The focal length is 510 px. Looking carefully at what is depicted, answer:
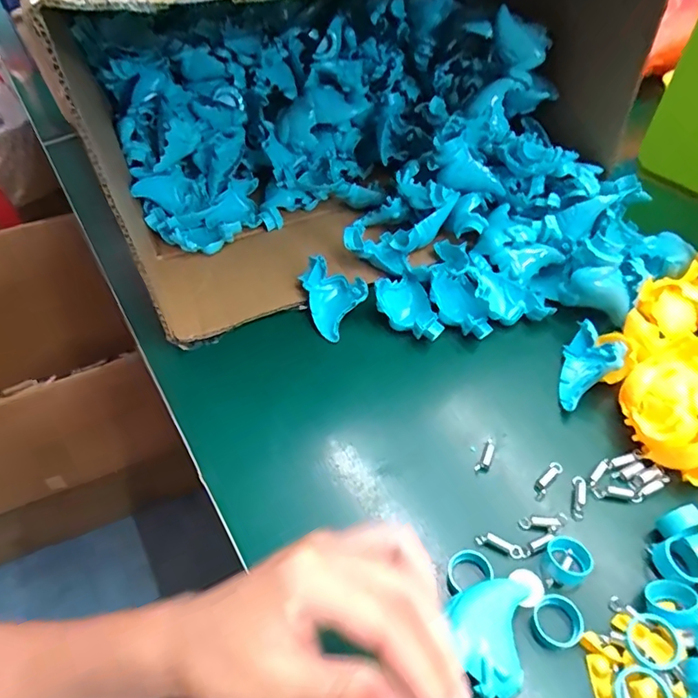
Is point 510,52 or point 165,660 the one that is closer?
point 165,660

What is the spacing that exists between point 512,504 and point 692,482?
11.2 cm

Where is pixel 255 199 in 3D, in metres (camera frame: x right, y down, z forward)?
(-0.105, -0.168, 0.568)

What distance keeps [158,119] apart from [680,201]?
0.579 m

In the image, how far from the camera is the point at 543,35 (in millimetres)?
484

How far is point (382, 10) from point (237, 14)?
0.153 meters

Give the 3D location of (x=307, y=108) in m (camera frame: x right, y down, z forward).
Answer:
(-0.042, -0.247, 0.519)

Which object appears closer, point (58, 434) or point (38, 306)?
point (58, 434)

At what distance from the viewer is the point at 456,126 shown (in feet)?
1.597

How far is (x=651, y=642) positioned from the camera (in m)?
0.270

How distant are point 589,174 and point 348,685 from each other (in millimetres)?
452

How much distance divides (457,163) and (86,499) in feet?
2.889

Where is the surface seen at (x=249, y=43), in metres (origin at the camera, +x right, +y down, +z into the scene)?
(-0.104, -0.318, 0.527)

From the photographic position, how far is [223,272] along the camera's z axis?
20.08 inches

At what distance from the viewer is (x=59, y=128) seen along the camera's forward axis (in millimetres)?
670

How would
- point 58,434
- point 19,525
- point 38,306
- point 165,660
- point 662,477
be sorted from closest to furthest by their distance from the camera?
1. point 165,660
2. point 662,477
3. point 58,434
4. point 19,525
5. point 38,306

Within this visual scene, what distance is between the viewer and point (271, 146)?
52.4 centimetres

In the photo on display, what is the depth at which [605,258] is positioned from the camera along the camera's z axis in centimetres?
39.2

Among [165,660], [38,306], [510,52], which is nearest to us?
[165,660]

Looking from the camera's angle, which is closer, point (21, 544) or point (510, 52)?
point (510, 52)

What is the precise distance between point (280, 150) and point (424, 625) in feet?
1.566

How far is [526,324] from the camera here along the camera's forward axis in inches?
17.09

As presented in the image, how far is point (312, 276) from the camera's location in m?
0.448
